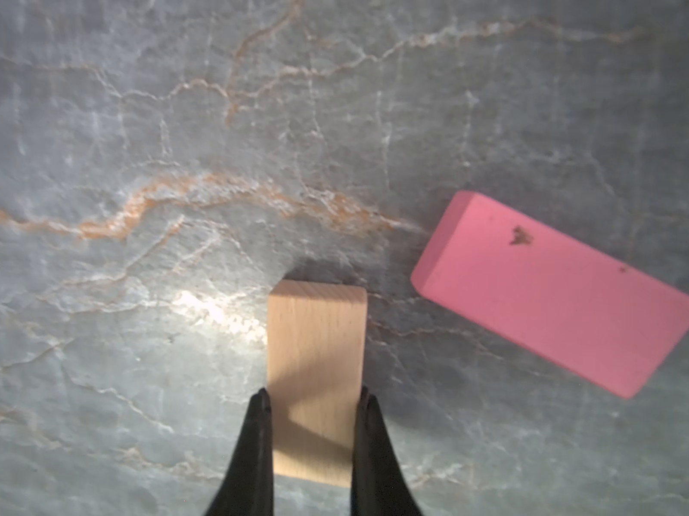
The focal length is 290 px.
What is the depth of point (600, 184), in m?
0.080
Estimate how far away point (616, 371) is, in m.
0.074
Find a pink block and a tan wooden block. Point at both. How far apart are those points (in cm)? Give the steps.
Pink block: at (535, 285), depth ~ 7.3 cm
Tan wooden block: at (316, 316), depth ~ 8.4 cm
Gap across the image ~ 5.5 cm
Depth gap = 8.4 - 7.3 = 1.1 cm
Straight-line distance = sqrt(gap across the image**2 + depth gap**2) = sqrt(5.5**2 + 1.1**2) = 5.6 cm
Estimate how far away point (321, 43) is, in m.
0.083
